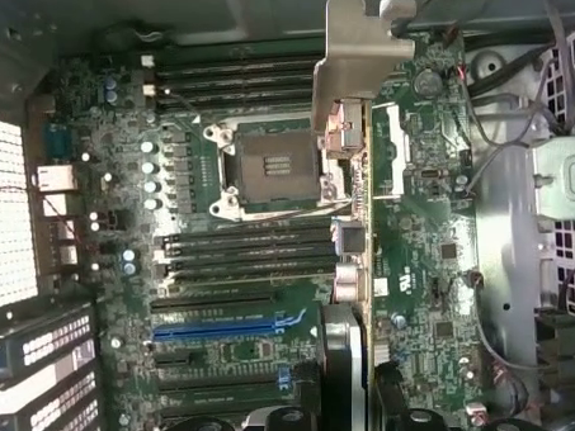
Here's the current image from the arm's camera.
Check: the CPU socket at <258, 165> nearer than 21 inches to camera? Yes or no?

yes

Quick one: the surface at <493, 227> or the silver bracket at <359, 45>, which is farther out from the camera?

surface at <493, 227>

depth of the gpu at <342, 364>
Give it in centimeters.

13.8

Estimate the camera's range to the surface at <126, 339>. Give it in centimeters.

37.7

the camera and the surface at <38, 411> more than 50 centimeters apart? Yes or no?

no

